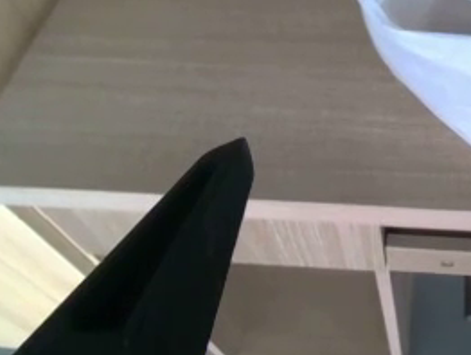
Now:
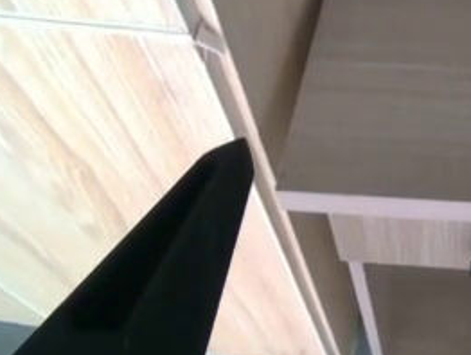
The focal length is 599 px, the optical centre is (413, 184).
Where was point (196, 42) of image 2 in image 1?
out of view
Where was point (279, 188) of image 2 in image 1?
out of view
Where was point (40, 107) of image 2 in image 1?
out of view
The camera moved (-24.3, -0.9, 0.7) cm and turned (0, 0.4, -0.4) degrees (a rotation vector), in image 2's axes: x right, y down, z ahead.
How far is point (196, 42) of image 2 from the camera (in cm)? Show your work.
Same point in image 1: out of view, so can't triangulate
Depth by eye ~ 36.4 cm
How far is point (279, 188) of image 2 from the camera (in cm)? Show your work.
Same point in image 1: out of view, so can't triangulate
Depth by eye ~ 42.8 cm
